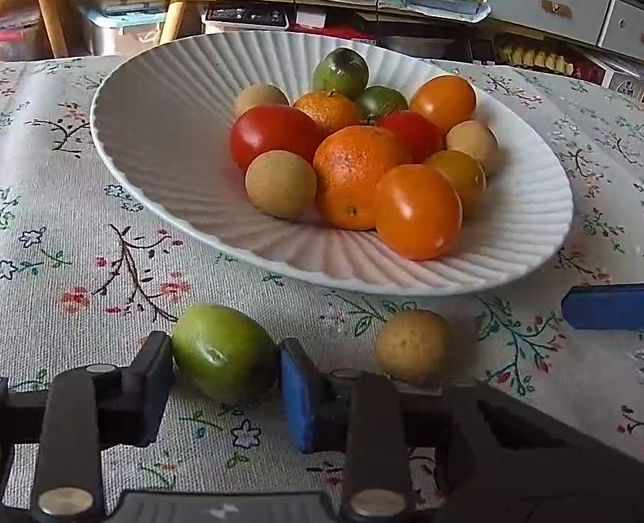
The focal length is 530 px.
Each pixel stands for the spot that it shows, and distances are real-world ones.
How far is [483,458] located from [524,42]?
1512mm

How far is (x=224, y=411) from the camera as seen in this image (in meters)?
0.15

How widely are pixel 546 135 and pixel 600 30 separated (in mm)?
1321

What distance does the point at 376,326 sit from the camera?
18.8 cm

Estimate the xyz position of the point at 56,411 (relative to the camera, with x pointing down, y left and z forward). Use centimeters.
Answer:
(2.6, 4.4, 7.9)

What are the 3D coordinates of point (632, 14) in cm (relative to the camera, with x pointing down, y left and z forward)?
(-72.2, -101.0, 131.1)

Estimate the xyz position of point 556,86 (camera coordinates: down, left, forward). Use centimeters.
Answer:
(-15.7, -22.8, 44.7)

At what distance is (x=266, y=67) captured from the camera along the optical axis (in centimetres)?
27.4

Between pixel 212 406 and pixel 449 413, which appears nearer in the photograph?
pixel 449 413

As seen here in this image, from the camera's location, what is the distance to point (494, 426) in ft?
0.30

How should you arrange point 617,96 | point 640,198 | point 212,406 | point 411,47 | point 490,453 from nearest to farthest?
point 490,453, point 212,406, point 640,198, point 617,96, point 411,47

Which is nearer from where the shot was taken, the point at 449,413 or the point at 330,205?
the point at 449,413

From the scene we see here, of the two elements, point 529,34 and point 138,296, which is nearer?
point 138,296

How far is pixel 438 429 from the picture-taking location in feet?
0.31

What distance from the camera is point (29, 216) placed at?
0.19 m

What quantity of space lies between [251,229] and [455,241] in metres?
0.07

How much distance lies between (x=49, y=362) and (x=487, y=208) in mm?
178

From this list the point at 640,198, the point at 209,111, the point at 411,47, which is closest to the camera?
the point at 209,111

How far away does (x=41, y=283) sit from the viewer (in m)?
0.17

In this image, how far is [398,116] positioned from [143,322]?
140 millimetres

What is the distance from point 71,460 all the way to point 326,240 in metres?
0.13

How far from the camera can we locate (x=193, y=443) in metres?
0.14

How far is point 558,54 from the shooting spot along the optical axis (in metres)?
1.41
